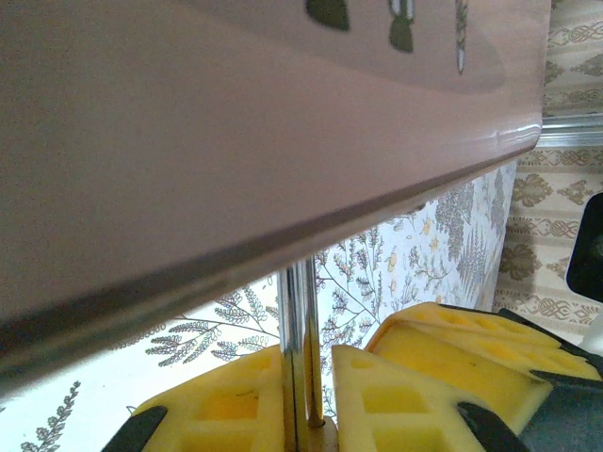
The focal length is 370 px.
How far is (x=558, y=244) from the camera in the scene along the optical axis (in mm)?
616

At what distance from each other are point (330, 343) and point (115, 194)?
185 mm

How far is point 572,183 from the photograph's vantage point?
2.084 ft

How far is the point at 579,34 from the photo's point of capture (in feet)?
1.69

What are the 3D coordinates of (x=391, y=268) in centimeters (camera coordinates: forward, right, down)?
(26.5, 6.6, 3.1)

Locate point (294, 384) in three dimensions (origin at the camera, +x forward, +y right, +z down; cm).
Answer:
(7.3, -0.1, 3.2)

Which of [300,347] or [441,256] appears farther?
[441,256]

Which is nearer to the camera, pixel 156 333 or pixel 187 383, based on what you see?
pixel 187 383

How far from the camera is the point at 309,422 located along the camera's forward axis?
73 millimetres

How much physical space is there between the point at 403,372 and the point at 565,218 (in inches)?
27.58

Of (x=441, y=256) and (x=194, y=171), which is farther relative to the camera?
(x=441, y=256)

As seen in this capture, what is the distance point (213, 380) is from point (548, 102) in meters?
0.79

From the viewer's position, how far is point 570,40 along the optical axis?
529mm

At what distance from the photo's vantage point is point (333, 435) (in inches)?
2.86

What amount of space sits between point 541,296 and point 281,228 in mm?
684

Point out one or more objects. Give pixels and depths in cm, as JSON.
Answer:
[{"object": "shackle", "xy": [301, 320], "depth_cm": 7.1}]

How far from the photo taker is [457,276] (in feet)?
1.33

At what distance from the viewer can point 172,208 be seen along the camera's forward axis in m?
0.05
